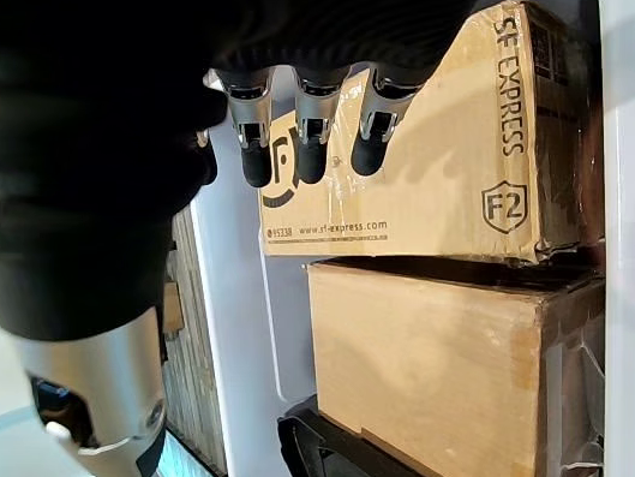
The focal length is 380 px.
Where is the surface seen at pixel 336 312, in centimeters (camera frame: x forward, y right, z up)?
(38.9, 1.9, -7.6)

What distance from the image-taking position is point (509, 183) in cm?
22.2

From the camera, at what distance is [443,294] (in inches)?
11.57

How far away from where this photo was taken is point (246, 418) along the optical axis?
482 mm

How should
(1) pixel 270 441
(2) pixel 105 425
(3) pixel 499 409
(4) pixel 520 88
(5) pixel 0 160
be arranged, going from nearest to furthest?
(5) pixel 0 160 < (2) pixel 105 425 < (4) pixel 520 88 < (3) pixel 499 409 < (1) pixel 270 441

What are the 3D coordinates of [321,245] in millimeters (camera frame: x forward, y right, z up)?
(335, 3, -6)

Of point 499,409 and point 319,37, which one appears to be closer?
point 319,37

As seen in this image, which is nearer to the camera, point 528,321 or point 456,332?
point 528,321

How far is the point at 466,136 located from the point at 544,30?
69mm

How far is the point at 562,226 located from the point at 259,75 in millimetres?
212

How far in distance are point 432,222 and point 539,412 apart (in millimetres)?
140

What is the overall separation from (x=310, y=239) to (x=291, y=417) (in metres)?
0.25

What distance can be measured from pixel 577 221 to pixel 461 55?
13.3 cm

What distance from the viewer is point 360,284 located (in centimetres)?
35.9

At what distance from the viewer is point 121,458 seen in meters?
0.07

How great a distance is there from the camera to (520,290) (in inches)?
10.51

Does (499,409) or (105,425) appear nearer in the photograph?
(105,425)

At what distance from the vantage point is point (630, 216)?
153 millimetres

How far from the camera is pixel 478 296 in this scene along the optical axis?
27.5 cm

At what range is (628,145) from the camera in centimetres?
14.9

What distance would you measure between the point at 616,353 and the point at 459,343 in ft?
0.43

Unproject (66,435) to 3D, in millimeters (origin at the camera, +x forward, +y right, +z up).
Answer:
(63, -44, -34)

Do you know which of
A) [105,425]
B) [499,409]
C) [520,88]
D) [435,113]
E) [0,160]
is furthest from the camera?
[499,409]
